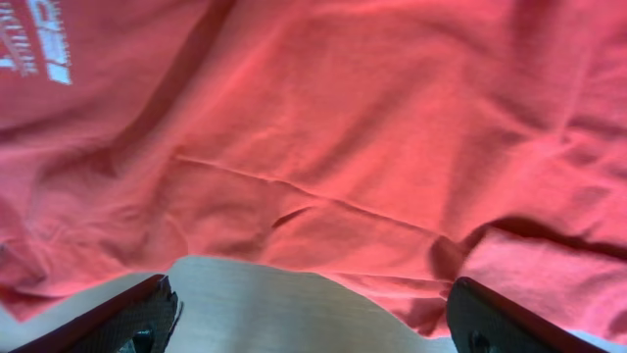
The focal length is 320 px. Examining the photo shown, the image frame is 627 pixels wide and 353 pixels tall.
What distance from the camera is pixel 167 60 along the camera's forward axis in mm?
175

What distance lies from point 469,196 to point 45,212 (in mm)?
292

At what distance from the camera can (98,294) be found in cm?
34.1

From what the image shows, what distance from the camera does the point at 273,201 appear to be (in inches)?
8.20

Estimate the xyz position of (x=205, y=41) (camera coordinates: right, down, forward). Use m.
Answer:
(-0.055, -0.070, 0.166)

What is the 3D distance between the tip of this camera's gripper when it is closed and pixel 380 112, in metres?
0.103

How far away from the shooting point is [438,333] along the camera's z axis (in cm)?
23.9

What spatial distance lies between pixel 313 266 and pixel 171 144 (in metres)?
0.127

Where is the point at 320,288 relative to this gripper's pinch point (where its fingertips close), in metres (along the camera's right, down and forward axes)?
(0.008, 0.054, 0.156)

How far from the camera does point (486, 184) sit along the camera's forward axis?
17.0 cm

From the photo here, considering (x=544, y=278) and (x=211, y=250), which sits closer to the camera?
(x=544, y=278)

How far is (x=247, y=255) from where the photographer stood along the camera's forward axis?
0.236m

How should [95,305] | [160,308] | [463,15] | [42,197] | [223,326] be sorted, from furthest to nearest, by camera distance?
[95,305] > [223,326] > [42,197] > [463,15] > [160,308]

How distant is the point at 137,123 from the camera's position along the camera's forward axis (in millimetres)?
198

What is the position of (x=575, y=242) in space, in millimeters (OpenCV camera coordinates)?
(149, 38, 177)

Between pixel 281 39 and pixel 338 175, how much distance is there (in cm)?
8.0

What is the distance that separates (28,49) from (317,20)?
175mm

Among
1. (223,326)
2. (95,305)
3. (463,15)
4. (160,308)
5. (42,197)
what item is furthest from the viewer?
(95,305)

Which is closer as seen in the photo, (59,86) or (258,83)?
(258,83)

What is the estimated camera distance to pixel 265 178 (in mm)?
201

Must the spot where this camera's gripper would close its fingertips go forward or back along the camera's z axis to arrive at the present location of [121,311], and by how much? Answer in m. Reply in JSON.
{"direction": "back", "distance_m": 0.025}

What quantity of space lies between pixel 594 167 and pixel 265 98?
17.1 centimetres

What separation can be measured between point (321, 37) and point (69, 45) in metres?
0.147

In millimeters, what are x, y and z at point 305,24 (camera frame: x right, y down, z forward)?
(-3, -72, 150)

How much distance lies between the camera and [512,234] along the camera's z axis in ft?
0.596

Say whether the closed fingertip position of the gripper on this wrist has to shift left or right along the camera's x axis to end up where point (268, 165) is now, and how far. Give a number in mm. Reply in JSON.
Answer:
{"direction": "left", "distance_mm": 25}

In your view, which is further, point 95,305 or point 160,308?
point 95,305
